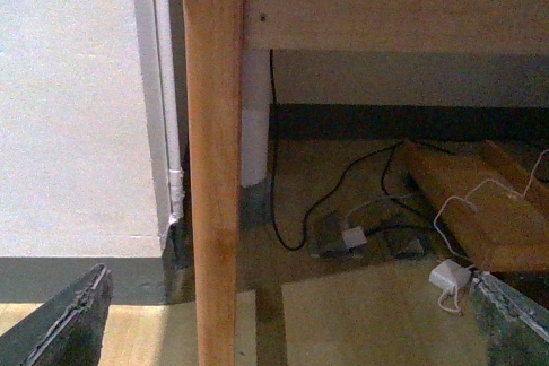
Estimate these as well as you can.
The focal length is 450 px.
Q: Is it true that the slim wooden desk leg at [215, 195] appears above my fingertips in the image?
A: Yes.
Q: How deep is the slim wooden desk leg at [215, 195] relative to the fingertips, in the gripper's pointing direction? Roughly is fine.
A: Along the gripper's pointing direction, the slim wooden desk leg at [215, 195] lies ahead of the fingertips by 236 mm.
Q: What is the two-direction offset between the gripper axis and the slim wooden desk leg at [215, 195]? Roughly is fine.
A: The alignment correction needed for the slim wooden desk leg at [215, 195] in the gripper's frame is 37 mm to the left and 117 mm down.
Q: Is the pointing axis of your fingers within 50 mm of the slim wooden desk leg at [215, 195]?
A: No.
